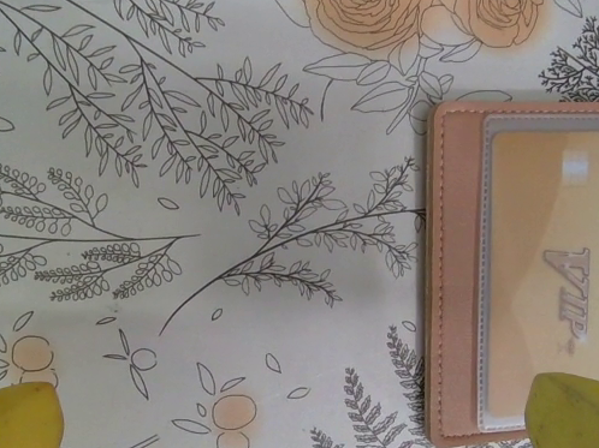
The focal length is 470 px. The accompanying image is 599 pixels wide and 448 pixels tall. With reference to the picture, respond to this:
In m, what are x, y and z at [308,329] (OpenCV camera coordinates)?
(0.003, 0.031, 0.138)

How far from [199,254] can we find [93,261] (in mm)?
28

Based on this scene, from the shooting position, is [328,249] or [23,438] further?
[328,249]

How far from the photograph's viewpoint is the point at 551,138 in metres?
0.140

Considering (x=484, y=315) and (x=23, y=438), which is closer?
(x=23, y=438)

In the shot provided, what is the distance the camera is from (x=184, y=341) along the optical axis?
0.131m

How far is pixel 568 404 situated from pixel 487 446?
0.273 feet

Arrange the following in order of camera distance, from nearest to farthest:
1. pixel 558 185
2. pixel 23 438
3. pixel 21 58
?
pixel 23 438, pixel 21 58, pixel 558 185

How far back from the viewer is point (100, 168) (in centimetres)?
12.3

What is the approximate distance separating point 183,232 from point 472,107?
90 mm

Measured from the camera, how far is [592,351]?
5.74 inches

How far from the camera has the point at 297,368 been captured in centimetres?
13.8

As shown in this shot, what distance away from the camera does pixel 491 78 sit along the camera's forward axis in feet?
0.469

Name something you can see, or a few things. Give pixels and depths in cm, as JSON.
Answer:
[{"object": "pocketed card", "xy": [569, 290], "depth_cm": 14.4}, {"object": "card holder", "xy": [455, 278], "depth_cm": 14.4}]

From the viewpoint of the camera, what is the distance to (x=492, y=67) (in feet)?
0.468

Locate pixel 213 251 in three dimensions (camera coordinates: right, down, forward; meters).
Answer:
(-0.024, 0.008, 0.131)

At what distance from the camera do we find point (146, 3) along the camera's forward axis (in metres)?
0.122
